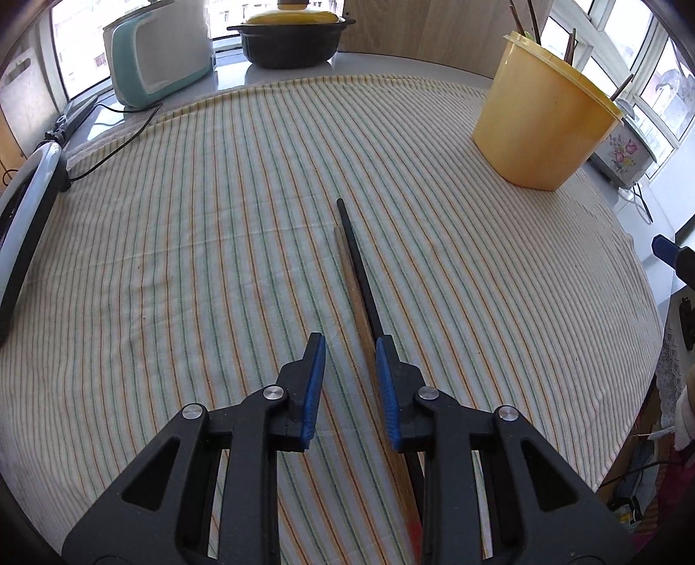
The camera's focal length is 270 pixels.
Tell me the distance from the camera to point 458,287. (Unit: centimeters) Just the number.
Answer:
16.0
Is it the case that point 273,432 lies farther from the camera than point 251,348?
Answer:
nope
Work out how far point 360,209 is from the camera's viewpoint. (Unit: centimeters) Just the number.
Answer:
17.7
Give me the depth of point 180,113. (Unit: centimeters) Just the number.
Answer:
21.1
What's the depth of point 175,265 in this frame? (Unit: centimeters) Just the number.
Answer:
13.8
